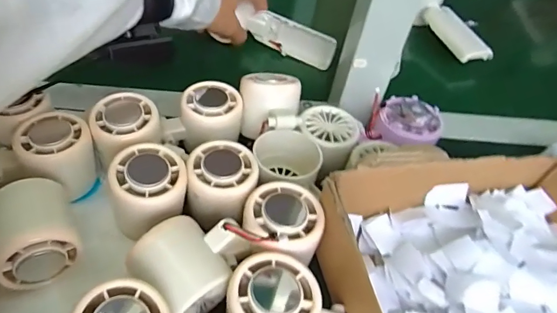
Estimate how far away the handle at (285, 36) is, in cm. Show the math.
Edge pixels: (235, 12), (334, 55)
Real size ≈ 13.4 cm
Size in the image = √((334 − 235)² + (55 − 12)²) = 108 px
Focal length ≈ 420 px
Distance = focal length × real size / size in the image = 420 × 13.4 / 108 = 52.1 cm
